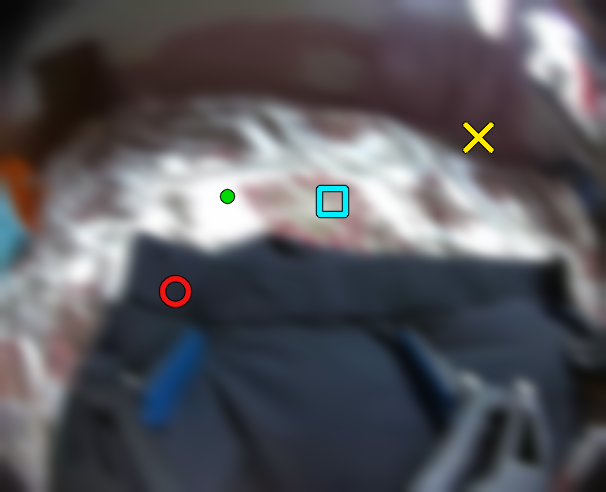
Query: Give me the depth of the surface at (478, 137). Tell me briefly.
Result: Its depth is about 22.5 inches.
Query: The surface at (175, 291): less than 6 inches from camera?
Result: yes
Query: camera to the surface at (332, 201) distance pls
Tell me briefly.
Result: I'd estimate 9.6 inches.
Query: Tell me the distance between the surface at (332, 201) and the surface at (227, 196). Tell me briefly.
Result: Around 4.4 inches, point to point.
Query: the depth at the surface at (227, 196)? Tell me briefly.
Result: Estimated at 8.7 inches.
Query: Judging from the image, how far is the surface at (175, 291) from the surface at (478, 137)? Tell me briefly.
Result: Around 38.4 inches, point to point.
